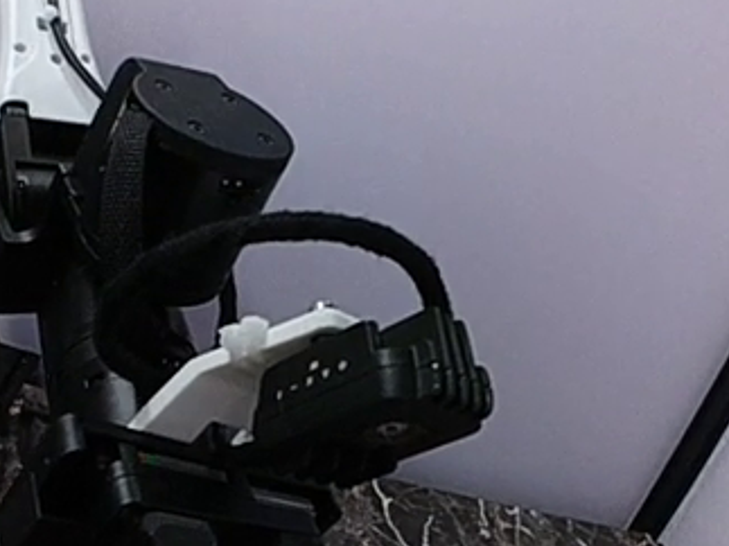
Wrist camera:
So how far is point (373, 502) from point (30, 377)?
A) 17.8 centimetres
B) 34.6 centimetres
B) 34.6 centimetres
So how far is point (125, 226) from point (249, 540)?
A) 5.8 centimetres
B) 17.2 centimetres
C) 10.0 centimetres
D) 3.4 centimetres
C) 10.0 centimetres
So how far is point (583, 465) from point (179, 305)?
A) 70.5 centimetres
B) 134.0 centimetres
A) 70.5 centimetres
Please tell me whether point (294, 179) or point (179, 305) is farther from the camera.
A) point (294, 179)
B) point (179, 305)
A) point (294, 179)
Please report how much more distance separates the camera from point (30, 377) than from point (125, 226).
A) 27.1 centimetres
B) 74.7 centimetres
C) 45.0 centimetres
C) 45.0 centimetres
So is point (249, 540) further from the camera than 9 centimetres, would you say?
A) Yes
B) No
A) Yes
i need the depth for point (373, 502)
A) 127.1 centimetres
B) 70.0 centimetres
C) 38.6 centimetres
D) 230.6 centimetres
B) 70.0 centimetres
